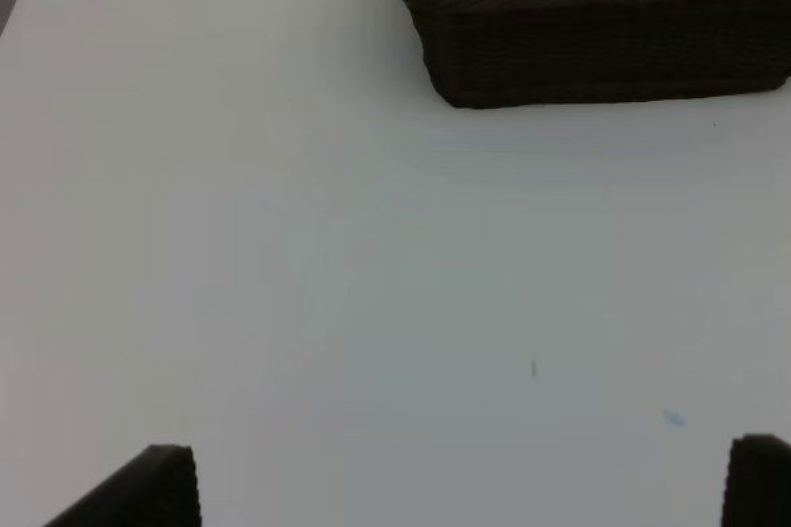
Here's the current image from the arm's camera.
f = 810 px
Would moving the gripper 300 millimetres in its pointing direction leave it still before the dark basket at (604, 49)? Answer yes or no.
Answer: yes
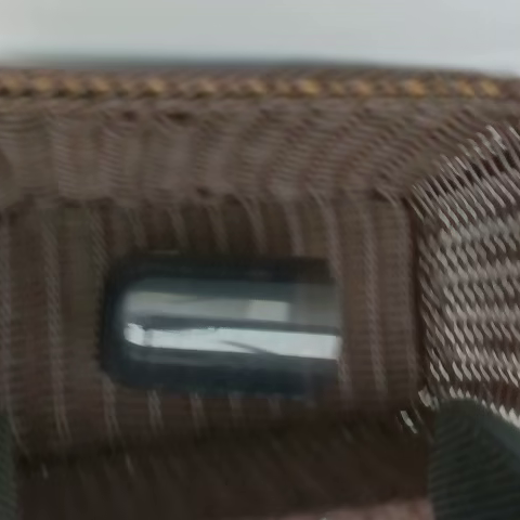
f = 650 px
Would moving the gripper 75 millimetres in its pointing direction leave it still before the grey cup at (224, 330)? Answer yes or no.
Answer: yes
